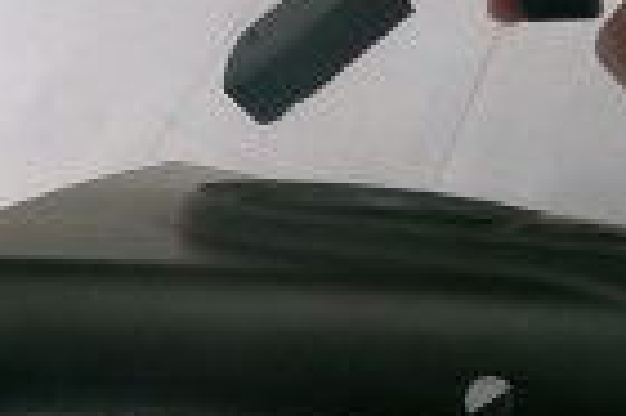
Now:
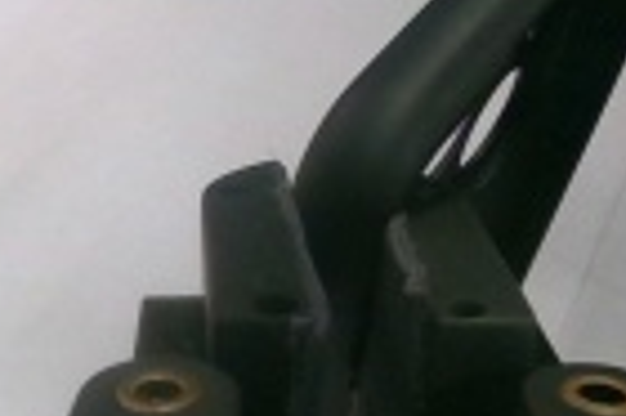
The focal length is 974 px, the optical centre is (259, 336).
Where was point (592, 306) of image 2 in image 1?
hidden
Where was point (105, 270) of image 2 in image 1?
out of view
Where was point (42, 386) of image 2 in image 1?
out of view
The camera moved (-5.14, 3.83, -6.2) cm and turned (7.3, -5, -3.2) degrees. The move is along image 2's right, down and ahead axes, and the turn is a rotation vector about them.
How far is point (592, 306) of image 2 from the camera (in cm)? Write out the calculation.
Match in image 1: hidden, so can't triangulate
Depth by eye ≈ 38.3 cm
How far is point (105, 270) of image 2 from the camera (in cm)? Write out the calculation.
Match in image 1: out of view, so can't triangulate
Depth by eye ≈ 34.5 cm
